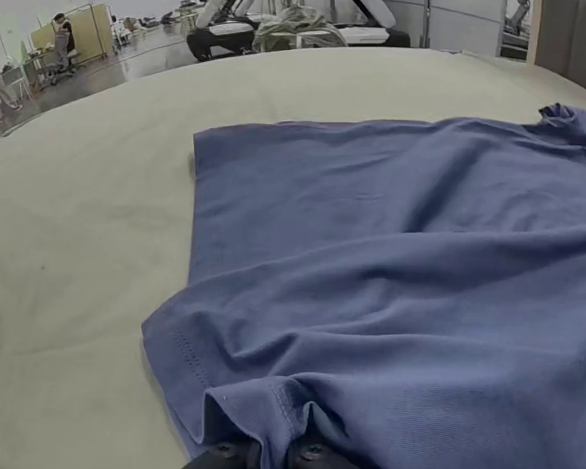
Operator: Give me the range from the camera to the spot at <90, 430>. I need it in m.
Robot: 0.123 m
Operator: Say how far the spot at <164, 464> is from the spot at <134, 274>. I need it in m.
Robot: 0.137 m
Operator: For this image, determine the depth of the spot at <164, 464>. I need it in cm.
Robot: 11.4 cm
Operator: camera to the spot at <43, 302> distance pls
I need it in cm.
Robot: 19.3 cm
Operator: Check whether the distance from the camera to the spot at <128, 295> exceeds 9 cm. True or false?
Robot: true
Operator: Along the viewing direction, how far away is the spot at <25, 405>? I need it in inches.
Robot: 5.1 in
